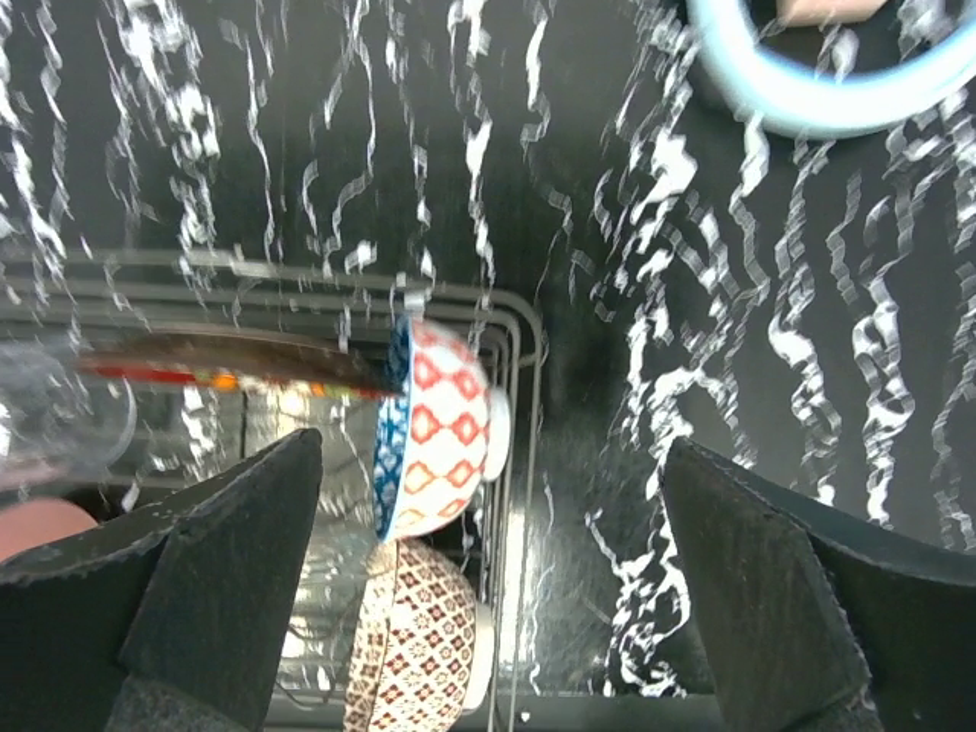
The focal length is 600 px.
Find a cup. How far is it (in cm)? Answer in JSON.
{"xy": [446, 430], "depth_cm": 26.4}
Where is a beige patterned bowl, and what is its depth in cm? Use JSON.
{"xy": [418, 671], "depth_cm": 28.8}
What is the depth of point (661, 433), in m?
0.387
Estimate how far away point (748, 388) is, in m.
0.386
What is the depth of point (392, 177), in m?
0.387
